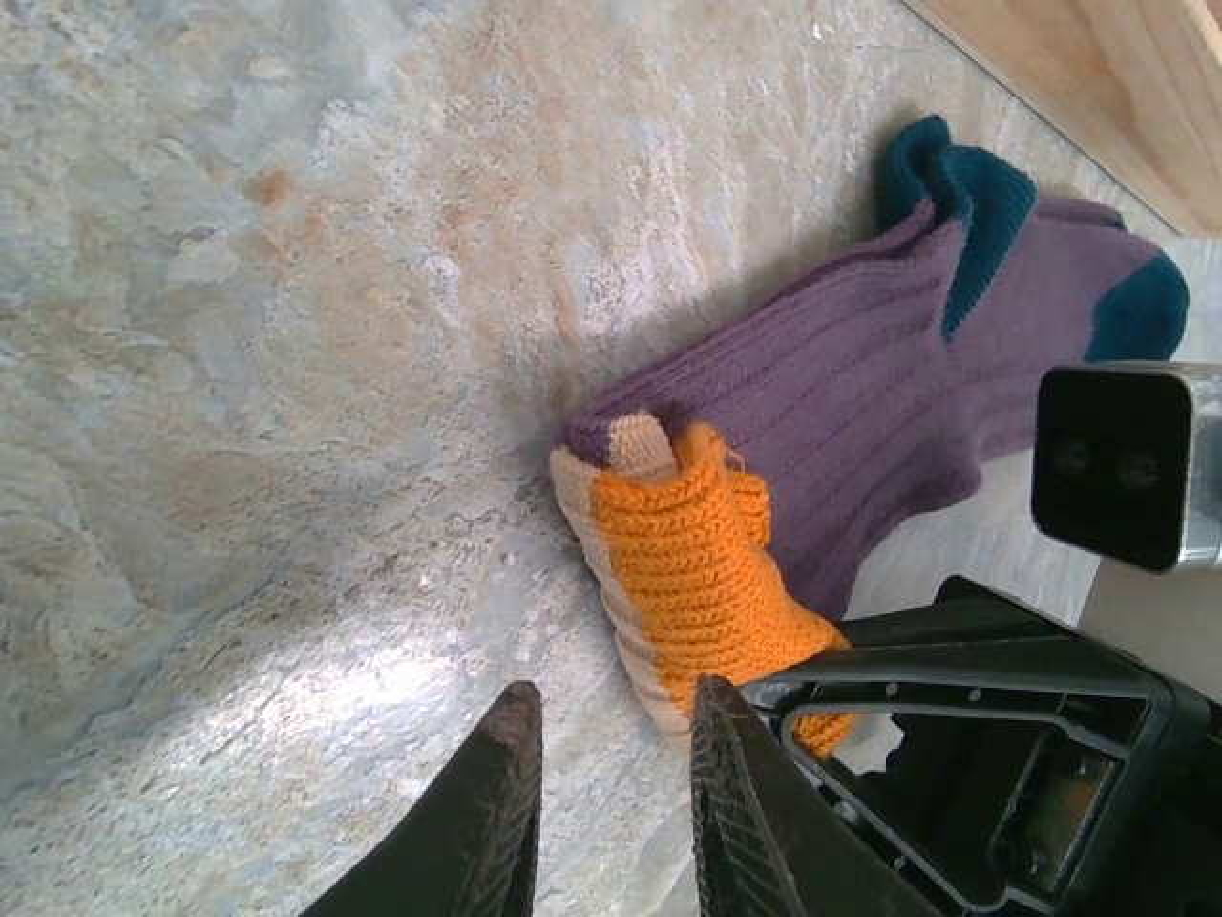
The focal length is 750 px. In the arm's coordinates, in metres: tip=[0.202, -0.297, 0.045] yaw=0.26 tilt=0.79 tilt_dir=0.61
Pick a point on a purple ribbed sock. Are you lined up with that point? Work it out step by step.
Purple ribbed sock: at (898, 430)
Going straight down, the gripper lands at: (455, 624)
Offset right in the picture ~ 0.130 m
Offset up in the picture ~ 0.016 m
Picture right, in the arm's axes = (cos(yaw), sin(yaw)) = (cos(0.26), sin(0.26)) = (0.966, 0.257)
Picture up, in the arm's axes = (-sin(yaw), cos(yaw)) = (-0.257, 0.966)
Move = offset right * picture right + offset up * picture up = 0.130 * (0.966, 0.257) + 0.016 * (-0.257, 0.966) = (0.121, 0.049) m
New position = tip + move = (0.202, -0.297) + (0.121, 0.049) = (0.323, -0.248) m
Length of the move = sqrt(0.121**2 + 0.049**2) = 0.131 m
Lined up (within 0.02 m)? 0.131 >= 0.02, so no
